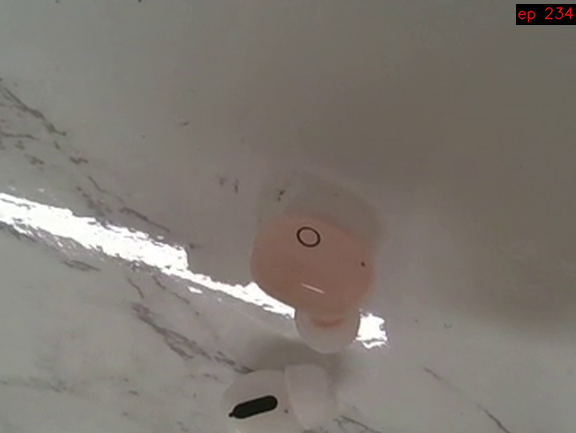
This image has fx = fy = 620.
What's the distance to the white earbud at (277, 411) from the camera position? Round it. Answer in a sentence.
It's roughly 11 centimeters from the lens.

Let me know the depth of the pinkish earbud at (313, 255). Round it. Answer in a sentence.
I'd say 10 centimeters.

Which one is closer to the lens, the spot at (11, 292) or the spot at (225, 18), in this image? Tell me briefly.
Looks like the spot at (225, 18).

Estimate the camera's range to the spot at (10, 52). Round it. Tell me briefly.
11 centimeters, roughly.

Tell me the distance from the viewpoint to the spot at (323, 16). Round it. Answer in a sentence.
The spot at (323, 16) sits about 10 centimeters away.

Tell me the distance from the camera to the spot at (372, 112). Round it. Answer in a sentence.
It's 10 centimeters away.

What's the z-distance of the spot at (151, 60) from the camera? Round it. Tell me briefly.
Maybe 11 centimeters.

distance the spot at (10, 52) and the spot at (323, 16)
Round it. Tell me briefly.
Somewhere around 5 centimeters.

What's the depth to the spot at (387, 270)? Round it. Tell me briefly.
11 centimeters from the camera.

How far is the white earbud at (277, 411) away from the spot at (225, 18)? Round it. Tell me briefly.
About 7 centimeters.

